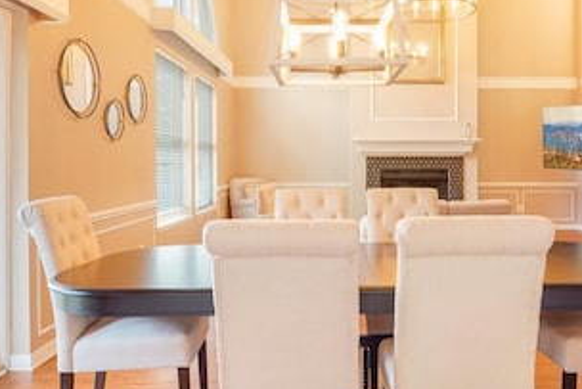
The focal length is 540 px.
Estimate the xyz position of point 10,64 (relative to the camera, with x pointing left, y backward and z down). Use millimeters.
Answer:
(1461, -2949, -695)

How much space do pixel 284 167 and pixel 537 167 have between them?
140 inches

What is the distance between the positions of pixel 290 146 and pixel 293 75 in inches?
210

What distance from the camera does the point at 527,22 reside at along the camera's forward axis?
715 centimetres

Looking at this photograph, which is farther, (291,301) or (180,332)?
(180,332)

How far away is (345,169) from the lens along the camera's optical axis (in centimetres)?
770

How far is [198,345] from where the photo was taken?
2.36 meters

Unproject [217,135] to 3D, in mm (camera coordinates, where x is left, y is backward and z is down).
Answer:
(900, -6882, -766)

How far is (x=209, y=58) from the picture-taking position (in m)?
5.81

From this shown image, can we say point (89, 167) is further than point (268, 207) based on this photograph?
No

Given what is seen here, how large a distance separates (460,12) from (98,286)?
14.8 ft

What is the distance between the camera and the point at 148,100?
14.5ft

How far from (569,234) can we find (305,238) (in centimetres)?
644

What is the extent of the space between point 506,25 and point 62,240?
676 centimetres

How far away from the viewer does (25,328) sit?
3.11m

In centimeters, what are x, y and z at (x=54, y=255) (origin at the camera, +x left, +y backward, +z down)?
(92, -225, 23)

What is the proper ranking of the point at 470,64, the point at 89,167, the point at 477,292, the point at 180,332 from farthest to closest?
the point at 470,64 > the point at 89,167 > the point at 180,332 > the point at 477,292

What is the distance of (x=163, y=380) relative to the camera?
297 cm

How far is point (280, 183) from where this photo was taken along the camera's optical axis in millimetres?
7723

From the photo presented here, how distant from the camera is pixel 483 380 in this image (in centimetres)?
156

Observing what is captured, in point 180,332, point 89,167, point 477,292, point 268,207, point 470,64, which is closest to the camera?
point 477,292

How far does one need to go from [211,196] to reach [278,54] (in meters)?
4.77

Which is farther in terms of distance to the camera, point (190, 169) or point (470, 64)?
point (470, 64)
